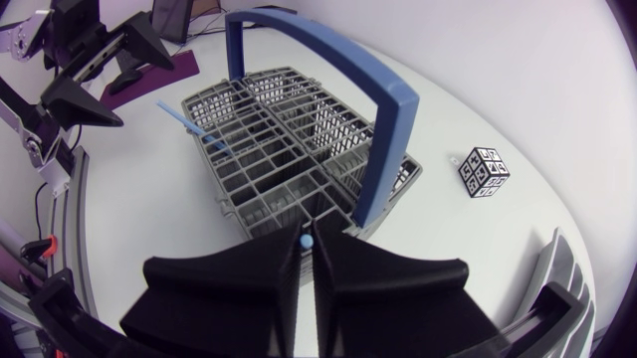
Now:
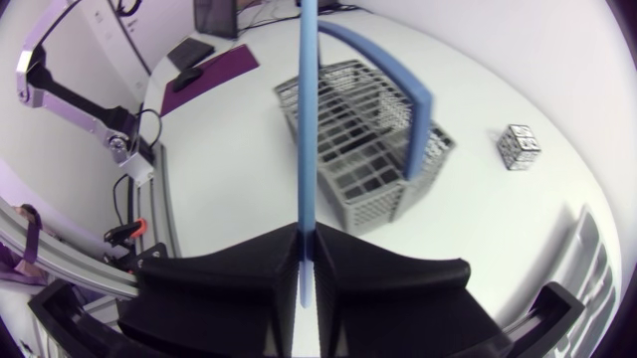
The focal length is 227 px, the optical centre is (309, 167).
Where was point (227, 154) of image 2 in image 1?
[145, 169]
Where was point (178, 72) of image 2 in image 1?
[119, 73]
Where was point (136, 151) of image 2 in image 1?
[54, 157]
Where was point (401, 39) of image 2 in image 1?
hidden
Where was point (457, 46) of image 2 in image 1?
[415, 66]
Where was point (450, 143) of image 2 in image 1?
[413, 168]
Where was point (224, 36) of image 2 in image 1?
[173, 40]
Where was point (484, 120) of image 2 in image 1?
[444, 143]
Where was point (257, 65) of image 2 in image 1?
[197, 71]
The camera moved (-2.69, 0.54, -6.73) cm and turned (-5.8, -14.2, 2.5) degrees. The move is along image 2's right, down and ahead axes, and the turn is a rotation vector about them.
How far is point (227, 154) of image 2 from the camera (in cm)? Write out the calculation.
Match in image 1: (145, 169)
Lens distortion: too large to triangulate
Estimated depth ~ 42.7 cm
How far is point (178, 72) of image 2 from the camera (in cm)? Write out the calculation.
Match in image 1: (119, 73)
Lens distortion: too large to triangulate
Estimated depth ~ 75.7 cm
